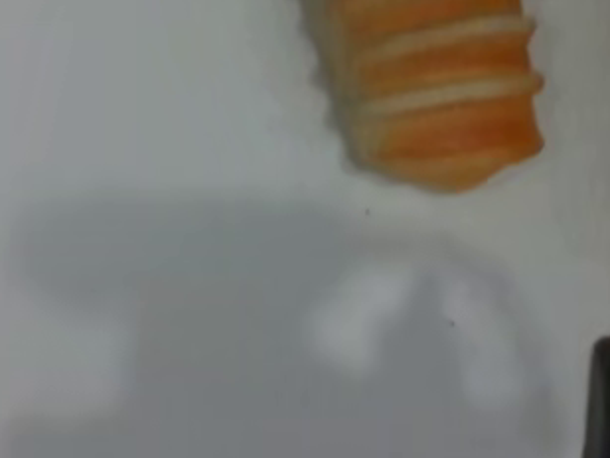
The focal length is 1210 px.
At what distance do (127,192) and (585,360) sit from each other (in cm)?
23.1

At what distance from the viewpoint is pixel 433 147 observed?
0.30 m

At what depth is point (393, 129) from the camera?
304 mm

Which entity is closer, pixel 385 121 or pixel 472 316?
pixel 385 121

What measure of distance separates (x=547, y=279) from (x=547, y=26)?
0.07 metres

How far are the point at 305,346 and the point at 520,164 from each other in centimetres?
8.0

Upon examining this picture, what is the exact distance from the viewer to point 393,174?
1.030 feet

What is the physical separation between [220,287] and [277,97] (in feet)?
0.18

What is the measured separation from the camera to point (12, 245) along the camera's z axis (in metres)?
0.33

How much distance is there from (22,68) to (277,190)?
0.250ft

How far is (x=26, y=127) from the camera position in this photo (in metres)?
0.33

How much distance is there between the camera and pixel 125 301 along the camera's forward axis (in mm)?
332

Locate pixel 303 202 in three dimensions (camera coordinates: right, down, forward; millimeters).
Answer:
(-1, -7, 338)

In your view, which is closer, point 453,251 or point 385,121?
point 385,121

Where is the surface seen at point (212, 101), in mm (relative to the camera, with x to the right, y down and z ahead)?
(-26, -36, 338)

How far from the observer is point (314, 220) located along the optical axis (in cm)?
33.8

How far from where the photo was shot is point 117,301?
332 mm

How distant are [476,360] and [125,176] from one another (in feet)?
0.36

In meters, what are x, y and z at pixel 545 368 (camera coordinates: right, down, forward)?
(0.068, 0.039, 0.339)

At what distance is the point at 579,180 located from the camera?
34.5 centimetres
